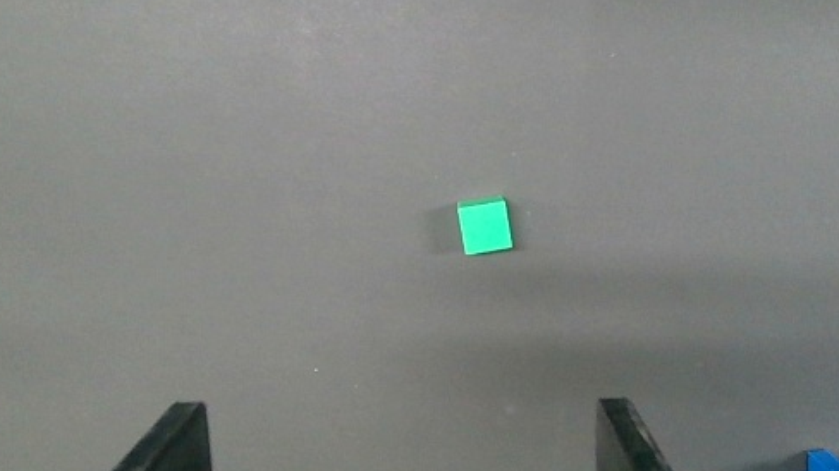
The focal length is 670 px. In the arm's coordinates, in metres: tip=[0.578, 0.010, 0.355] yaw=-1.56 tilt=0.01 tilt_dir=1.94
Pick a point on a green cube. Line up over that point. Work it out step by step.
Green cube: pixel (485, 224)
Where the gripper would land: (439, 231)
Gap right in the image ≈ 0.035 m
Gap up in the image ≈ 0.008 m
Image right, in the arm's axes = (cos(yaw), sin(yaw)) = (cos(-1.56), sin(-1.56)) = (0.011, -1.000)
Image up, in the arm's axes = (-sin(yaw), cos(yaw)) = (1.000, 0.011)
Move = gap right * image right + gap up * image up = 0.035 * (0.011, -1.000) + 0.008 * (1.000, 0.011) = (0.008, -0.035) m
New position = tip + move = (0.578, 0.010) + (0.008, -0.035) = (0.586, -0.025) m
Distance to move = sqrt(0.008^2 + (-0.035)^2) = 0.036 m
Already lined up (within 0.02 m)? 0.036 >= 0.02, so no
